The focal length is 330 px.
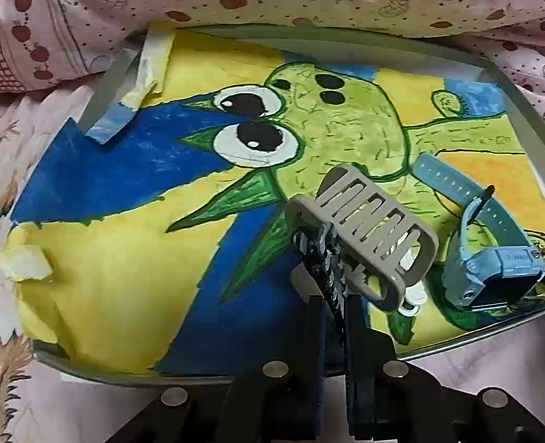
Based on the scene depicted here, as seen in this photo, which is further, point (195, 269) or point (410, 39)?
point (410, 39)

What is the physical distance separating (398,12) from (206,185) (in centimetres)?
17.2

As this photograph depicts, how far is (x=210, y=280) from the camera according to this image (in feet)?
0.49

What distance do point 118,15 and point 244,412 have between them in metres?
0.24

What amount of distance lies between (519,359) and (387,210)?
4.59 inches

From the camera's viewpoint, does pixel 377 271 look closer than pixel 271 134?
Yes

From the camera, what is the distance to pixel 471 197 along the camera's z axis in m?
0.17

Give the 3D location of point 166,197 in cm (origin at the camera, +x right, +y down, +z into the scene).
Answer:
(-5.9, -1.3, 17.4)

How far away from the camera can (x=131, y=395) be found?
0.386 feet

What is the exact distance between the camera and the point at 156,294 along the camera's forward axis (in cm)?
14.4

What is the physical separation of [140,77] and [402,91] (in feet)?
0.68

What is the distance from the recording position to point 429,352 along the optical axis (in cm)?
10.9

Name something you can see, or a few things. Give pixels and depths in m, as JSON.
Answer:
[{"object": "grey hair clip", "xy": [371, 236], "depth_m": 0.111}, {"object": "blue watch", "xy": [493, 273], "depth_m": 0.114}]

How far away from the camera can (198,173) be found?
0.18 meters

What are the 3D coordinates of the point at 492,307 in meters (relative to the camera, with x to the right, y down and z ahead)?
(0.109, 0.044, 0.132)

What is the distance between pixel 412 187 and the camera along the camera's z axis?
0.610ft

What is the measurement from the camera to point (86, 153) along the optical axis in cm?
16.2

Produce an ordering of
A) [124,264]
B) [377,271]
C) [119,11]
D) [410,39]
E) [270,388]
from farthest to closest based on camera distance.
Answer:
1. [410,39]
2. [119,11]
3. [124,264]
4. [377,271]
5. [270,388]
